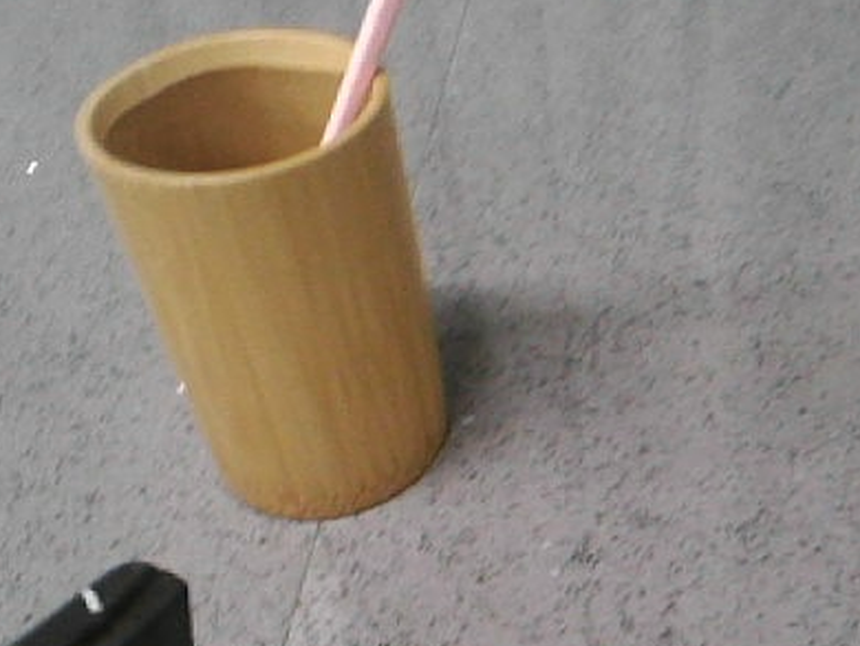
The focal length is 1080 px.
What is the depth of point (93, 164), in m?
0.274
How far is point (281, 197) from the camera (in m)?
0.268
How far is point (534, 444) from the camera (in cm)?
36.2
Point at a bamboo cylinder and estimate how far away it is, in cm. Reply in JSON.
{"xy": [272, 241], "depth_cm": 27.4}
